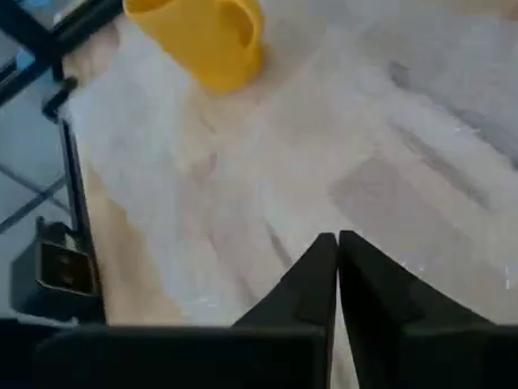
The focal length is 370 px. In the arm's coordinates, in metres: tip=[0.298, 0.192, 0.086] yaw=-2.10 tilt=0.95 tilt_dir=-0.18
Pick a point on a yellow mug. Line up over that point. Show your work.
Yellow mug: at (198, 14)
Spot straight below the gripper: (409, 306)
Error right in the picture: about -0.112 m
Error up in the picture: about 0.206 m
Picture right, in the arm's axes = (cos(yaw), sin(yaw)) = (cos(-2.10), sin(-2.10)) = (-0.505, -0.863)
Picture up, in the arm's axes = (-sin(yaw), cos(yaw)) = (0.863, -0.505)
Move = error right * picture right + error up * picture up = -0.112 * (-0.505, -0.863) + 0.206 * (0.863, -0.505) = (0.234, -0.007) m
New position = tip + move = (0.298, 0.192) + (0.234, -0.007) = (0.532, 0.185) m
Length of the move = sqrt(0.234^2 + (-0.007)^2) = 0.234 m
Already lined up (within 0.02 m)? 0.234 >= 0.02, so no
